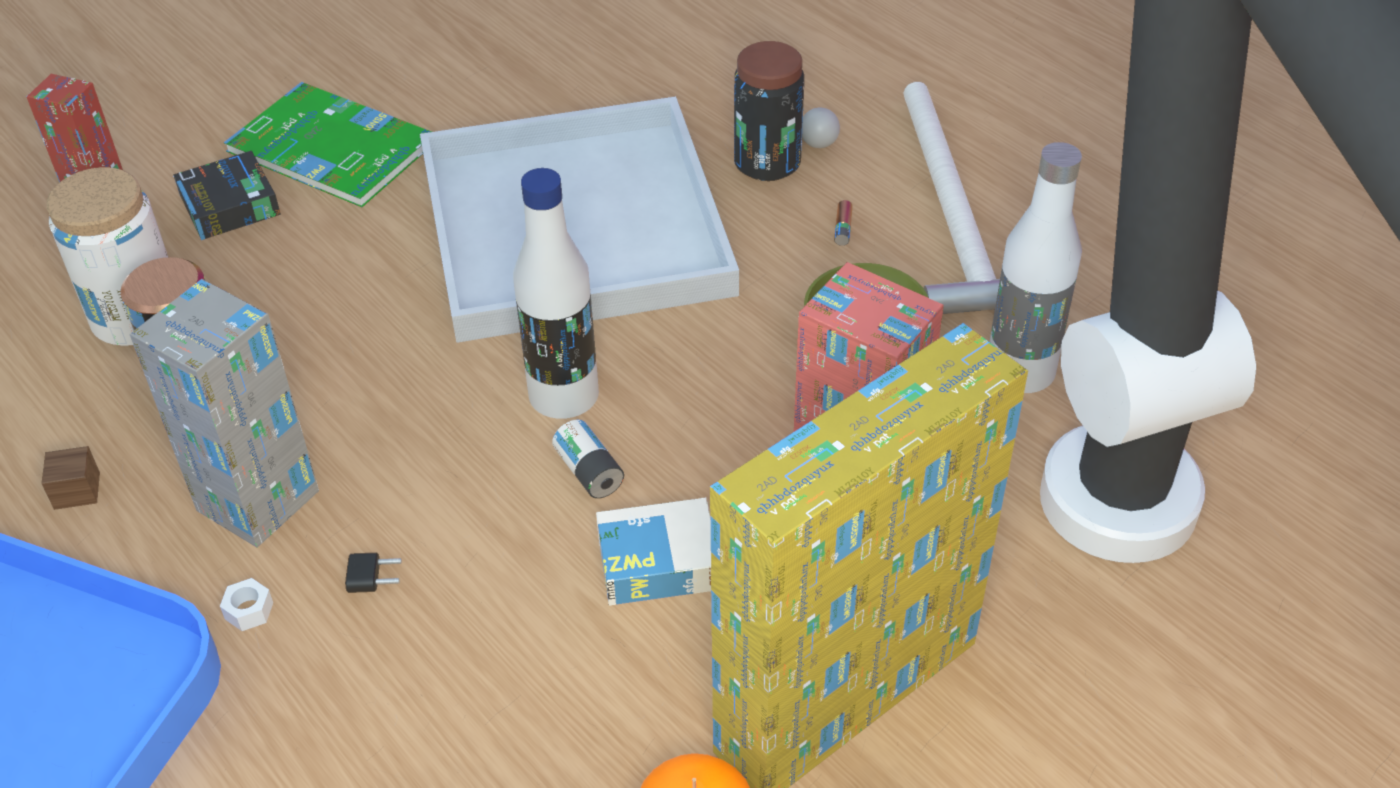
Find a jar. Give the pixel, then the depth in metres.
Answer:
(768, 110), 1.485 metres

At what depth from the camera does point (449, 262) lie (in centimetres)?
143.0

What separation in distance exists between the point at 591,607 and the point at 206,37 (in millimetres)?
888

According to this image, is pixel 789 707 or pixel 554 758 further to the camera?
pixel 554 758

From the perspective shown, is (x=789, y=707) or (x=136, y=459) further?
(x=136, y=459)

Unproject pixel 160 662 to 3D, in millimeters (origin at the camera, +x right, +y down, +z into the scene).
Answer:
(-397, 198, 1174)

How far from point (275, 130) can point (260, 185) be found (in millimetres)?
107

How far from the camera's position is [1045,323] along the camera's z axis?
129.5cm

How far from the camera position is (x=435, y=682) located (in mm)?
1162

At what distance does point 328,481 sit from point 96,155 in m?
0.367

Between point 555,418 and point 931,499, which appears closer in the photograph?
point 931,499

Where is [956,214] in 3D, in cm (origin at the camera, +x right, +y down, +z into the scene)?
(23.8, -16.6, 147.9)

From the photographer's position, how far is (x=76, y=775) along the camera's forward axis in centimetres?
111.0

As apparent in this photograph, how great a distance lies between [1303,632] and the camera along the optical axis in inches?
46.58

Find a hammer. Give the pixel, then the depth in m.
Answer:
[954, 213], 1.481 m

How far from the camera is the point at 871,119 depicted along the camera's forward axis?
5.315 feet

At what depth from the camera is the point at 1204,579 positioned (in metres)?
1.218

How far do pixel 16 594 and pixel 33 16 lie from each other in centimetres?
82.2

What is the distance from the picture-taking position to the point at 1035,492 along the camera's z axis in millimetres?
1279
